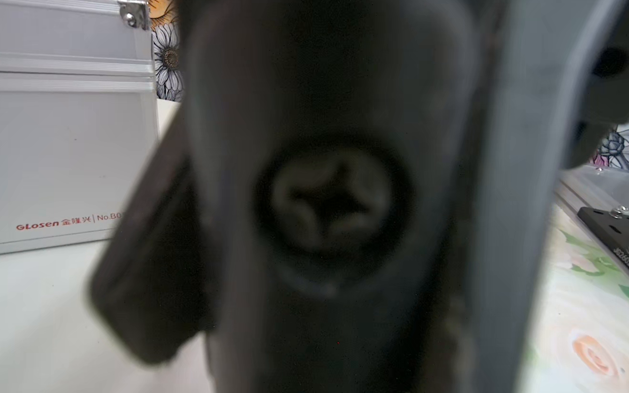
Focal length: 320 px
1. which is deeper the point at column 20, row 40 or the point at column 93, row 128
point at column 93, row 128
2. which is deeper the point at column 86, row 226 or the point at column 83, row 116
point at column 86, row 226
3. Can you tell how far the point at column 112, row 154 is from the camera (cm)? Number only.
22.4
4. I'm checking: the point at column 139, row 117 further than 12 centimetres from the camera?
yes
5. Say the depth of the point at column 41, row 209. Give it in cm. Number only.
22.1
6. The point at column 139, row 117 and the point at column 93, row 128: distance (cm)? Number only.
2.9
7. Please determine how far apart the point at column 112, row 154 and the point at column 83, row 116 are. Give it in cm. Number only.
2.9
